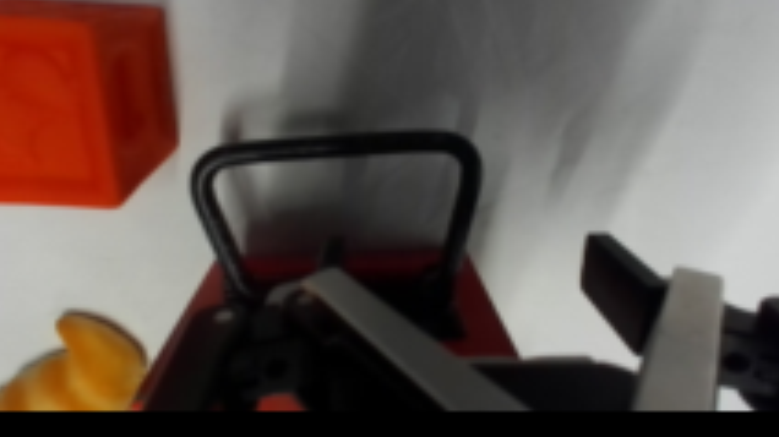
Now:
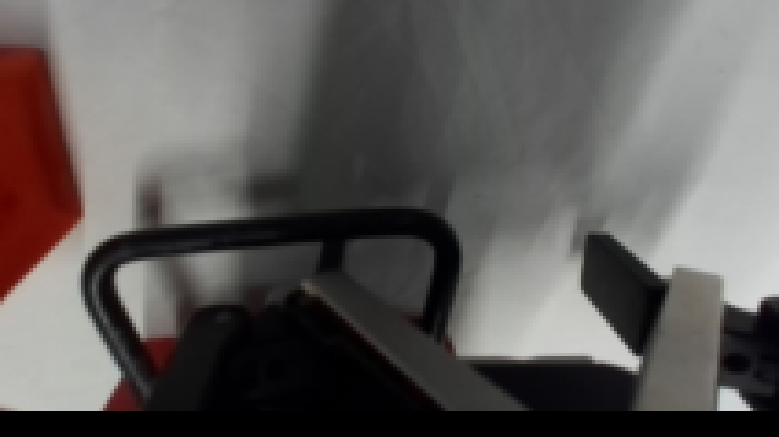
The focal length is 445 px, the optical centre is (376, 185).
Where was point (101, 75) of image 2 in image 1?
[203, 28]
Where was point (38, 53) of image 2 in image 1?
[159, 11]
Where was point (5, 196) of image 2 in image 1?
[139, 112]
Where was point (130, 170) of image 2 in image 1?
[219, 107]
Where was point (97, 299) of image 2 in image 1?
[201, 195]
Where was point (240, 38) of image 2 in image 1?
[311, 0]
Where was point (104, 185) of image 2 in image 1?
[198, 119]
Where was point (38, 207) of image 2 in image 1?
[156, 128]
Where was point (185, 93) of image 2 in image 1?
[266, 44]
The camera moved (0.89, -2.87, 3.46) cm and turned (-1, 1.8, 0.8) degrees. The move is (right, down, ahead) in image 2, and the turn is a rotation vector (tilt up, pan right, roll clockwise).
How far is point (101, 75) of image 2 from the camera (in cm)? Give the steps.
Match in image 1: (203, 28)
Lens distortion: small
Without the rotation = (203, 28) rotated by (1, -1.8, -0.8) degrees = (183, 20)
Shift in x = 183 − 101 = 82 px
Pixels from centre = 183 − 376 = -193 px
Depth = (focal length × move right − pixels from centre × move ahead) ÷ shift = (445 × 0.89 − (-193) × 3.46) ÷ 82 = (396.05 − (-667.78)) ÷ 82 = 1063.83 ÷ 82 = 13.0 cm
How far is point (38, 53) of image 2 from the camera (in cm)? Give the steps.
Match in image 1: (159, 11)
Lens distortion: small
Without the rotation = (159, 11) rotated by (1, -1.8, -0.8) degrees = (137, 2)
Shift in x = 137 − 38 = 99 px
Pixels from centre = 137 − 376 = -239 px
Depth = (focal length × move right − pixels from centre × move ahead) ÷ shift = (445 × 0.89 − (-239) × 3.46) ÷ 99 = (396.05 − (-826.94)) ÷ 99 = 1222.99 ÷ 99 = 12.4 cm
